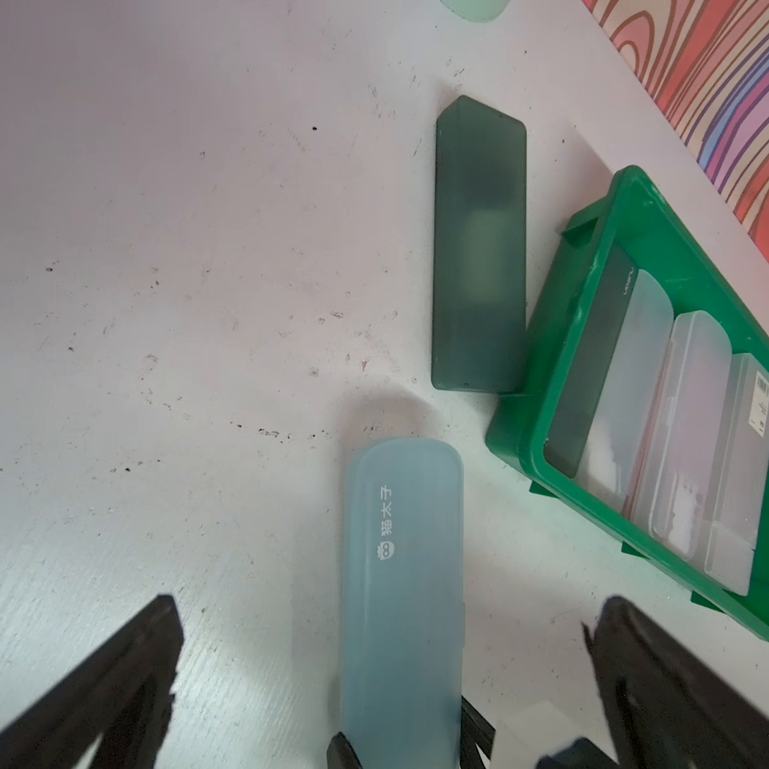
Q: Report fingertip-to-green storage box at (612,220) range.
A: Around 325 millimetres.
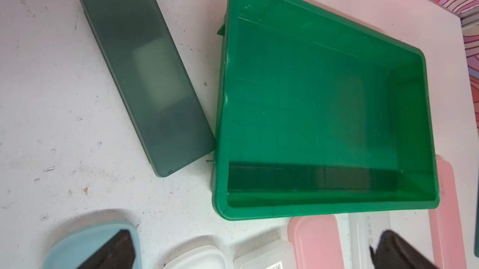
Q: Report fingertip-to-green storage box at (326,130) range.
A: Around 310 millimetres.
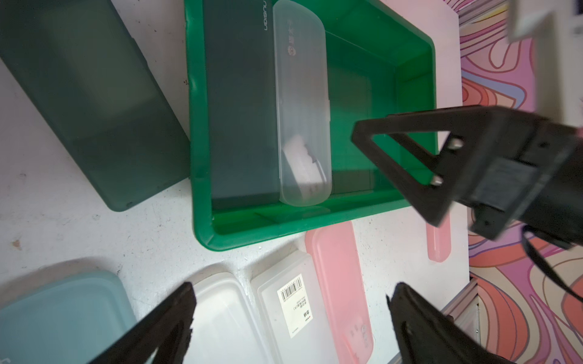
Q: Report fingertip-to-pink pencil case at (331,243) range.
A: Around 182 millimetres.
